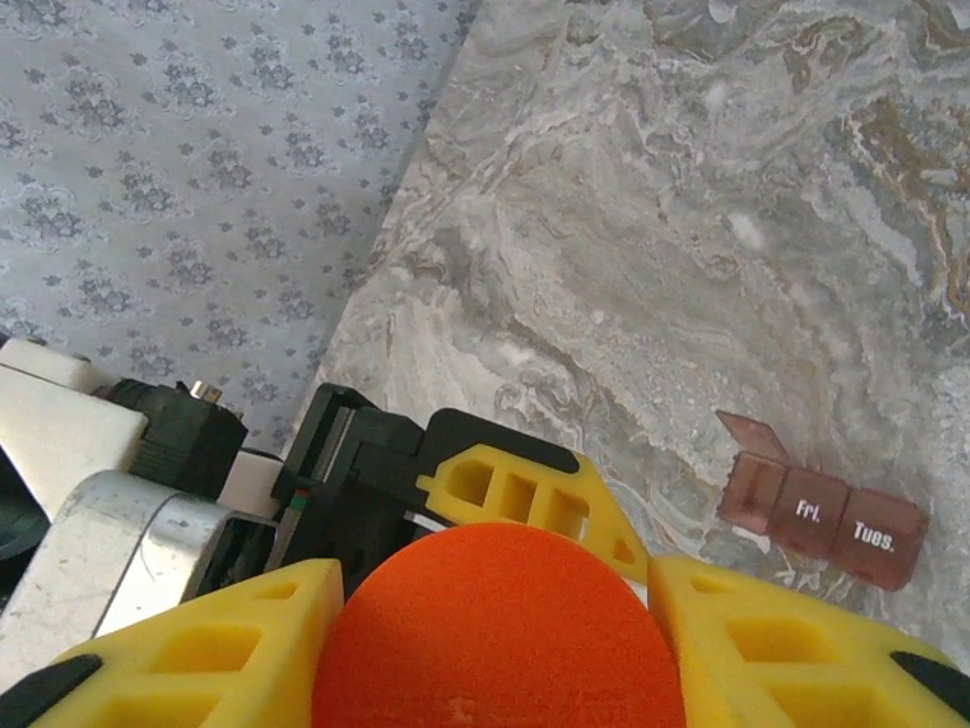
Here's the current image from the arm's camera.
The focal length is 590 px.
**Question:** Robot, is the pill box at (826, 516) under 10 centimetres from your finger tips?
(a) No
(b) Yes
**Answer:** a

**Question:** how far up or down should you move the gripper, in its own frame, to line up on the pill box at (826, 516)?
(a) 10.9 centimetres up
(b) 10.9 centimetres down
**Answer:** b

